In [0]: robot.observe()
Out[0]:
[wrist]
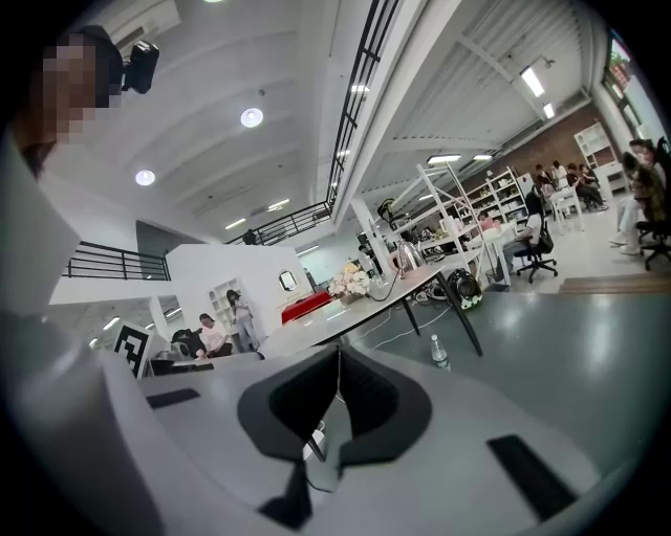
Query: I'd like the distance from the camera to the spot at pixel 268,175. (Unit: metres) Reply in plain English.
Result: The camera's distance to the spot at pixel 268,175 comes out to 5.85 m.
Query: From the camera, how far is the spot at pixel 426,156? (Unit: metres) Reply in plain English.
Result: From the viewpoint of this photo, the spot at pixel 426,156 is 3.15 m away.
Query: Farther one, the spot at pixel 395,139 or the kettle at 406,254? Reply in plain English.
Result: Comparing how far the spot at pixel 395,139 and the kettle at 406,254 are from the camera, the farther is the spot at pixel 395,139.
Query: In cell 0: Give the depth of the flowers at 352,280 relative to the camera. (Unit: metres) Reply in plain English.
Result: The photo places the flowers at 352,280 at a depth of 0.92 m.
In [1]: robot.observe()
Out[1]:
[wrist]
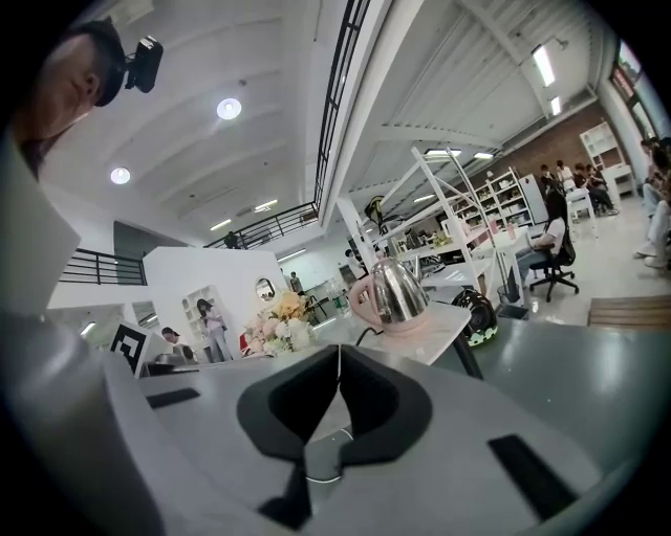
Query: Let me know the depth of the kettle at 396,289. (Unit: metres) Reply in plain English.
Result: The z-distance from the camera to the kettle at 396,289 is 0.42 m.
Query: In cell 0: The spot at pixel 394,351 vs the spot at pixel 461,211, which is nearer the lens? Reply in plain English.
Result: When the spot at pixel 394,351 and the spot at pixel 461,211 are compared by distance to the camera, the closer is the spot at pixel 394,351.
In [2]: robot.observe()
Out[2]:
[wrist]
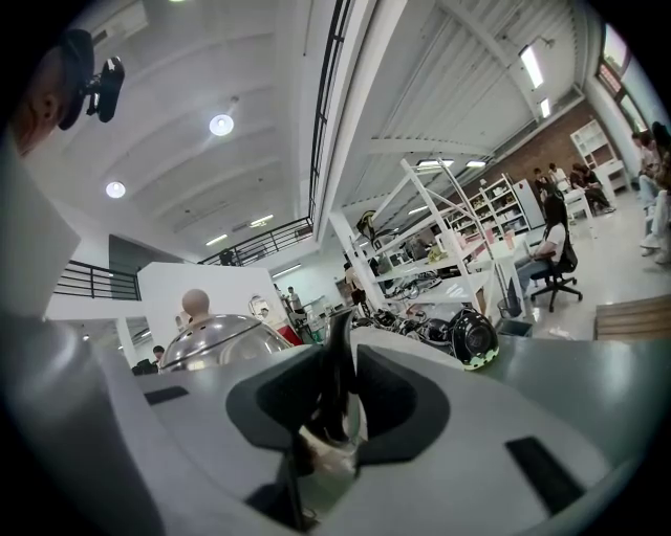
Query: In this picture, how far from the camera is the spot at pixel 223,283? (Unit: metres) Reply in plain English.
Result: The photo places the spot at pixel 223,283 at a depth of 3.27 m.
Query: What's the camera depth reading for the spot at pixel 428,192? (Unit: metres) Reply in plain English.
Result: Relative to the camera, the spot at pixel 428,192 sits at a depth of 1.18 m.
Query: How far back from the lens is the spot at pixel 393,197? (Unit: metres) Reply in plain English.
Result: The spot at pixel 393,197 is at a depth of 1.52 m.
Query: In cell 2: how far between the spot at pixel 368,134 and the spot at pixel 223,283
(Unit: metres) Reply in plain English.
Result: Straight-line distance, the spot at pixel 368,134 to the spot at pixel 223,283: 4.02 m.
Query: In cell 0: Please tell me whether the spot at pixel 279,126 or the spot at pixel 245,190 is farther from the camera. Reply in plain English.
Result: Out of the spot at pixel 279,126 and the spot at pixel 245,190, the one further from the camera is the spot at pixel 245,190.
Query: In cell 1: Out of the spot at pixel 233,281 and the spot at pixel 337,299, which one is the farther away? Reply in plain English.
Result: Depth comparison of the spot at pixel 233,281 and the spot at pixel 337,299: the farther is the spot at pixel 233,281.
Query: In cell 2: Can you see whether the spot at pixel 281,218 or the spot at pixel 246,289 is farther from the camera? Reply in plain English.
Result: Between the spot at pixel 281,218 and the spot at pixel 246,289, the one lying at greater depth is the spot at pixel 281,218.
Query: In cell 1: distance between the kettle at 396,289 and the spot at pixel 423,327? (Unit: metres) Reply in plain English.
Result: The distance separating the kettle at 396,289 and the spot at pixel 423,327 is roughly 0.12 m.
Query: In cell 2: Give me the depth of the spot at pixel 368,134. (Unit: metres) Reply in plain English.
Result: The spot at pixel 368,134 is at a depth of 1.54 m.
